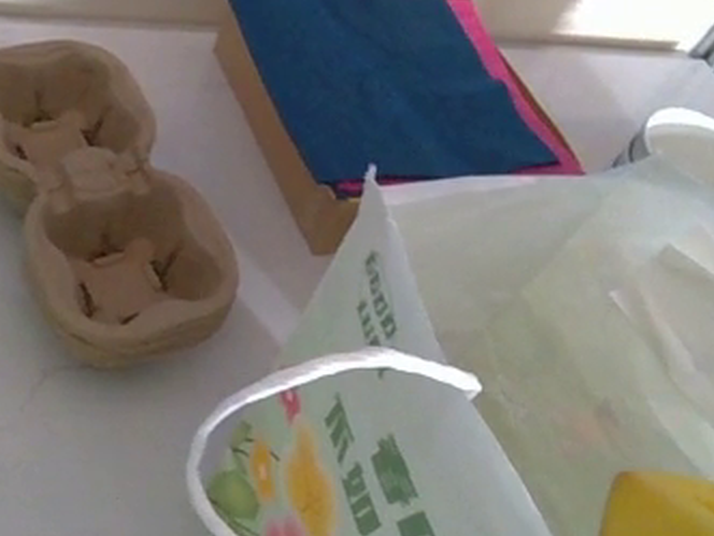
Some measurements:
Q1. Is the distance from the camera to the spot at (390, 461) smaller than the distance from the camera to the spot at (229, 160)?
A1. yes

Q2. Distance of the spot at (710, 224) from the lens?
A2. 29.9 centimetres

Q3. How far does the camera sit from the spot at (134, 332)?
A3. 41.0 centimetres

Q4. Judging from the image, how far is the spot at (710, 224) from the spot at (134, 332)?
A4. 25.6 centimetres

Q5. How far do you reckon the spot at (422, 485) is from the spot at (358, 158)?
A5. 32.5 centimetres

Q6. Estimate how far from the lens the spot at (422, 485) is.
A6. 23.6 centimetres

Q7. How far into the scene is the spot at (149, 506), counting from the camera?
A7. 43.1 centimetres

